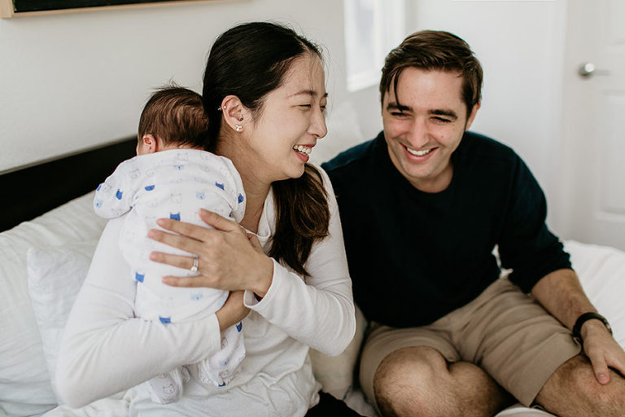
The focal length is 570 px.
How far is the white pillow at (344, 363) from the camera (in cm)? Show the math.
Edges: (357, 306), (337, 398)
True size ≈ 25.7 cm
Size in pixels = √((357 − 337)² + (398 − 306)²) = 94 px
Distance = focal length × true size / size in pixels = 570 × 25.7 / 94 = 155.8 cm
